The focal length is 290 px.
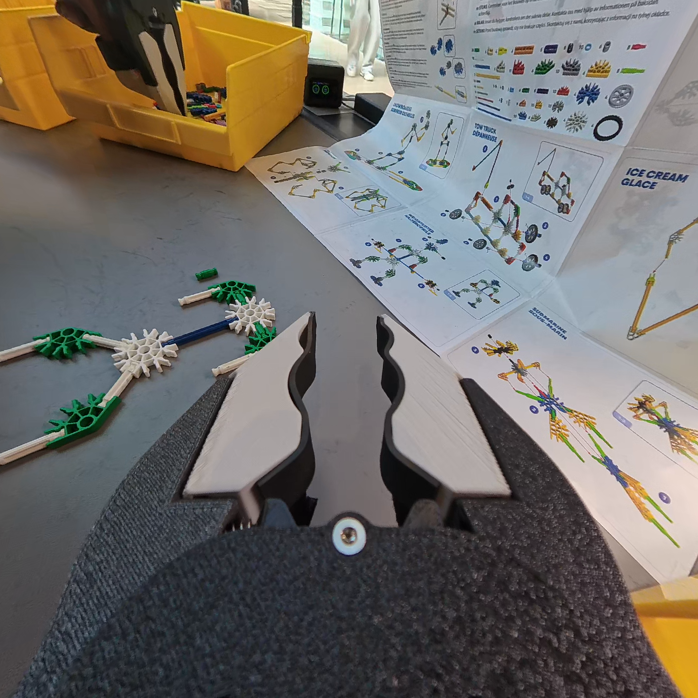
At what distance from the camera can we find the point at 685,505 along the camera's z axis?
192 mm

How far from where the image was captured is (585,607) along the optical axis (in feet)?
0.15

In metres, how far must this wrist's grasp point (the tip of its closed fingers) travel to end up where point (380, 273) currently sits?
0.16

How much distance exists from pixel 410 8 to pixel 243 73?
0.21m

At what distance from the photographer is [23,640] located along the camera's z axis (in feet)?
0.40

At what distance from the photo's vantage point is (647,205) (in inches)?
8.85

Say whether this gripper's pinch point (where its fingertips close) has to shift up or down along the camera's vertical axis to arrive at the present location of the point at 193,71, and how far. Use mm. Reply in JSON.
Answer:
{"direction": "up", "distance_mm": 461}

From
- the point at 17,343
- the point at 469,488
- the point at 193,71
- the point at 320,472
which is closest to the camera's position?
the point at 469,488

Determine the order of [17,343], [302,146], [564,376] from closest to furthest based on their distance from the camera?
[17,343] < [564,376] < [302,146]

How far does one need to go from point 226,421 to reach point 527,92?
370 millimetres

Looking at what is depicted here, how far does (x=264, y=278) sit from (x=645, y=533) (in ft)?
1.07

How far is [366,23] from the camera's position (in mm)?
3606

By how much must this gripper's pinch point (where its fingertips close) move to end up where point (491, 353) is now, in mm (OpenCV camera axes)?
(122, 18, 98)

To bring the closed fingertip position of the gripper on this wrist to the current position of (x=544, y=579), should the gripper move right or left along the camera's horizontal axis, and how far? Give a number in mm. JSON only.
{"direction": "right", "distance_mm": 33}

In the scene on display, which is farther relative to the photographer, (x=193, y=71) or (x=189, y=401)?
(x=193, y=71)

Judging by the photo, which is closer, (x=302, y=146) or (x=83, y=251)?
(x=83, y=251)

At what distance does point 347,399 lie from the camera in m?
0.21

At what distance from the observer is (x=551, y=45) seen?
23.6 centimetres

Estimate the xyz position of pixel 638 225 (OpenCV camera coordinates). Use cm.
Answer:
(23.0, -9.8, 23.3)

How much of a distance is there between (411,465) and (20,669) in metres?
0.18

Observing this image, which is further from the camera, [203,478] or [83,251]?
[83,251]

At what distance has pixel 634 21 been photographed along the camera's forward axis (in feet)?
0.64

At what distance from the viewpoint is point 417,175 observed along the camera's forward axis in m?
0.41

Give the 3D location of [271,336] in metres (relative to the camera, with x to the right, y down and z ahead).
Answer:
(-0.059, -0.010, 0.223)

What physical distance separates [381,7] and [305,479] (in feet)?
1.88

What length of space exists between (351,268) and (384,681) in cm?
28.3

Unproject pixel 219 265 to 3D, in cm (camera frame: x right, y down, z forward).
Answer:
(-11.9, -7.7, 26.9)
